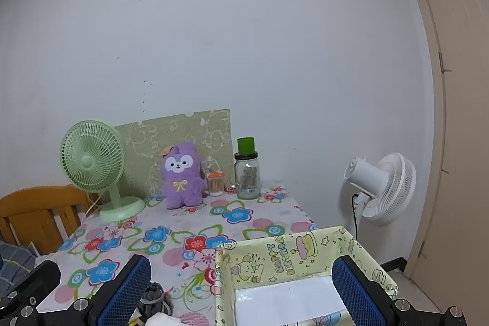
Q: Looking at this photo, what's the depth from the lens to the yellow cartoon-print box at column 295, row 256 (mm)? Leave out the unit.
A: 318
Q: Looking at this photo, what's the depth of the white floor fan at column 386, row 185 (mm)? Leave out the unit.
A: 671
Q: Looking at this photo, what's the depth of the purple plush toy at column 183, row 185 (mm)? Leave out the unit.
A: 666
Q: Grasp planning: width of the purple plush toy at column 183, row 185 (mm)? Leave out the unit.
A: 122
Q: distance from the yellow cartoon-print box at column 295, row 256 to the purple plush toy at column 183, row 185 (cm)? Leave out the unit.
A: 44.9
